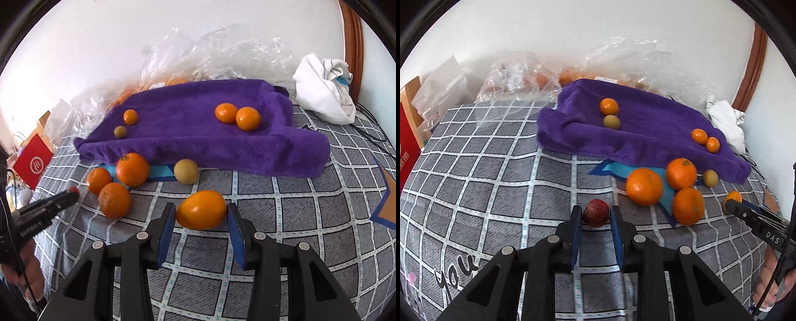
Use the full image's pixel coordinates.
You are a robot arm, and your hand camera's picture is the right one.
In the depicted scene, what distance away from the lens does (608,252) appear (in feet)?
0.371

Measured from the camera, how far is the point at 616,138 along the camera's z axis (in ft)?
0.542

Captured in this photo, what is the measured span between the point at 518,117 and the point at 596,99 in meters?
0.146

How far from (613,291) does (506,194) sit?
0.129 metres

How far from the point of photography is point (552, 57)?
0.342 metres

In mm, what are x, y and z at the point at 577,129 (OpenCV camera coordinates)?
(-19, -44, 157)

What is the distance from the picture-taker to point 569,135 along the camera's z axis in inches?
6.24

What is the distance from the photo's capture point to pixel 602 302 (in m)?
0.082

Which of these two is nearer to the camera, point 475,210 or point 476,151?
point 475,210

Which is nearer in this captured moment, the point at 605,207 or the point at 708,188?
the point at 605,207

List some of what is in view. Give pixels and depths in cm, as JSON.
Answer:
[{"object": "checked bedcover", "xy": [481, 177], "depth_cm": 13.5}, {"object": "red fruit", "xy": [596, 213], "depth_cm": 11.5}]

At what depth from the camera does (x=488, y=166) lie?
0.484ft

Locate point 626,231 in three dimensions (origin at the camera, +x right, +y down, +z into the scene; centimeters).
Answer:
(1.8, 3.5, 8.4)

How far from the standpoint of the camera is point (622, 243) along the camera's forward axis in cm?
7.2

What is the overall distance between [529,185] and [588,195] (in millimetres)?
60

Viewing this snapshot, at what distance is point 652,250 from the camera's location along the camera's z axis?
6.5 cm

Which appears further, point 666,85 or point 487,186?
point 666,85

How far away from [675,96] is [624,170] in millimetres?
322
